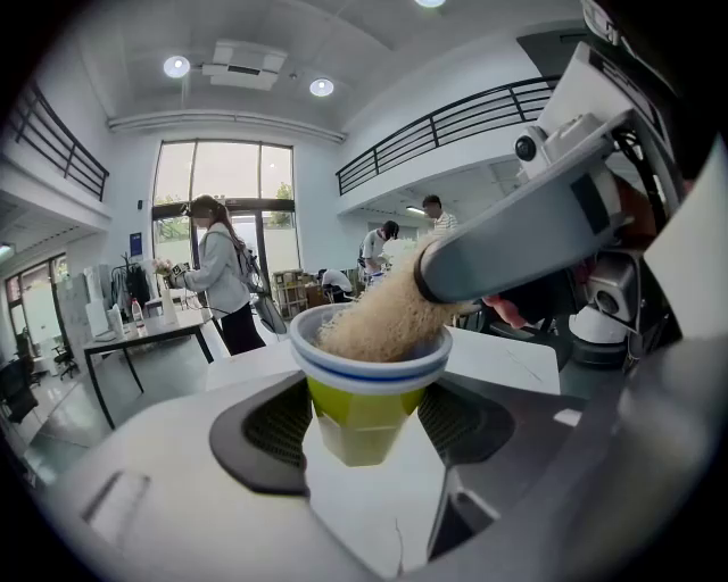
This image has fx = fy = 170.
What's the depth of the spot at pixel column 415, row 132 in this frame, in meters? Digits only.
2.61
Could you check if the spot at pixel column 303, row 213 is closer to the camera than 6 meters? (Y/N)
Y
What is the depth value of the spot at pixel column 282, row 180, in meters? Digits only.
4.00
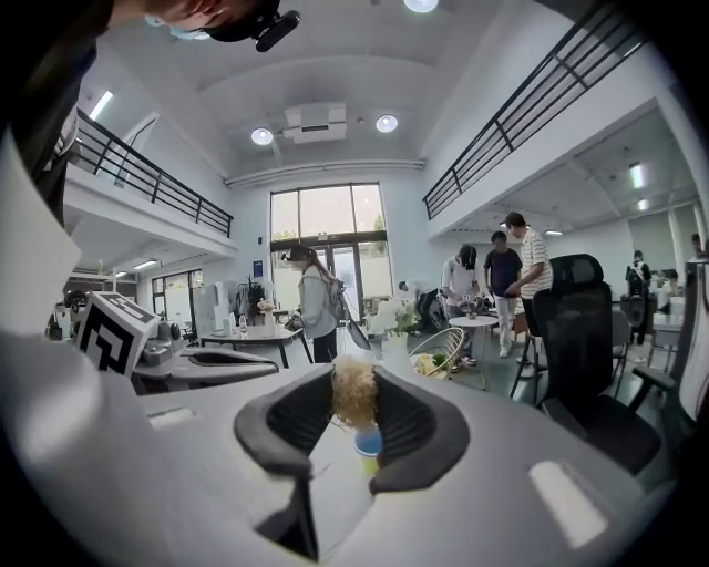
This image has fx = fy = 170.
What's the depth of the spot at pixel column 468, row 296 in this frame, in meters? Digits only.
1.85
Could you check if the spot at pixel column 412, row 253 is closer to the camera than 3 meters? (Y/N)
N
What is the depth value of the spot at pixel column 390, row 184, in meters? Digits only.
4.84
